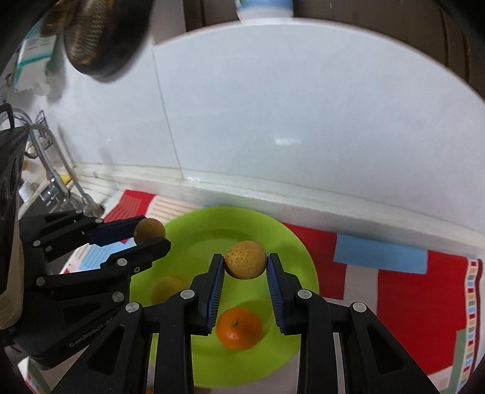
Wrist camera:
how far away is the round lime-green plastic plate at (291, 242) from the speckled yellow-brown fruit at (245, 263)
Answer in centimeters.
Roughly 11.9 centimeters in a straight line.

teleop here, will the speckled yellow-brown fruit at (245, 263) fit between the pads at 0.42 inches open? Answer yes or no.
No

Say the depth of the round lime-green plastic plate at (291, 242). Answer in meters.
I'd estimate 0.212 meters.

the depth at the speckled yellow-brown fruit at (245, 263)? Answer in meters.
Somewhere near 0.106 meters.

